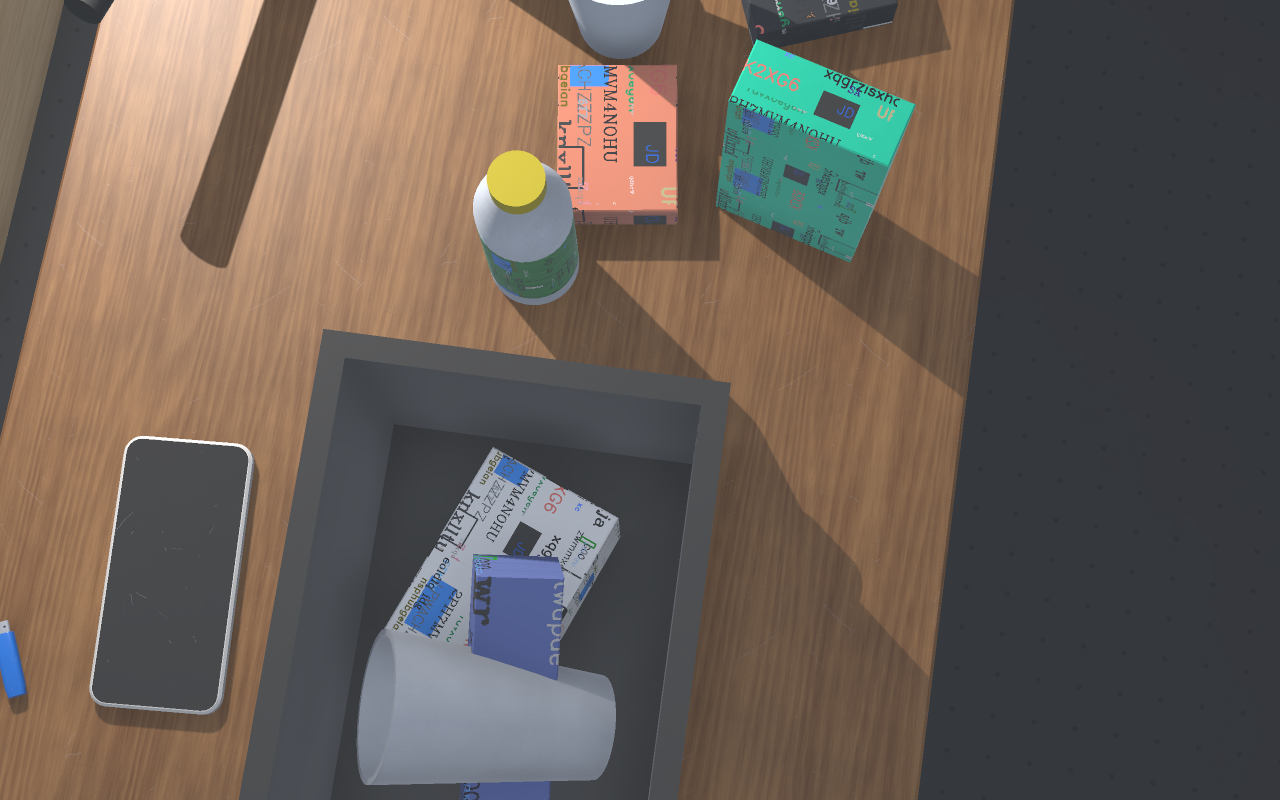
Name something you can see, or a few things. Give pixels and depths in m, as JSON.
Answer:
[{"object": "box", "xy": [807, 149], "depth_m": 0.887}]

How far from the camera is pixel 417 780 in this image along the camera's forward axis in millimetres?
830

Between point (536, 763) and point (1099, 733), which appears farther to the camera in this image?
point (1099, 733)

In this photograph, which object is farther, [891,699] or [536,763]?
[891,699]

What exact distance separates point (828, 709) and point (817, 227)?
10.75 inches

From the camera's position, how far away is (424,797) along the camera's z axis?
96.1cm

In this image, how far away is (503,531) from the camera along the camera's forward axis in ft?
3.00

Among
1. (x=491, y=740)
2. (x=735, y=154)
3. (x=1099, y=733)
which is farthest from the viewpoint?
(x=1099, y=733)

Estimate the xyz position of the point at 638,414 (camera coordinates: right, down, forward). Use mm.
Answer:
(-1, 7, 879)

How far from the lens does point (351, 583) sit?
0.94 m

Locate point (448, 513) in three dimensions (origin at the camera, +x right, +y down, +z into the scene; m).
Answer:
(-0.110, 0.065, 0.994)

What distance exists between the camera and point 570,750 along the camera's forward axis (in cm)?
84.7

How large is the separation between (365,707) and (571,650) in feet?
0.47

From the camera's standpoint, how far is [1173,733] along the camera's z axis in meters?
1.63

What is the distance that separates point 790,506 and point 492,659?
227 mm

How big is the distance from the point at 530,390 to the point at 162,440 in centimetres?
26.3

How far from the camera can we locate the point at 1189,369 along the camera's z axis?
1.70m

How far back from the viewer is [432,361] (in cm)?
84.1
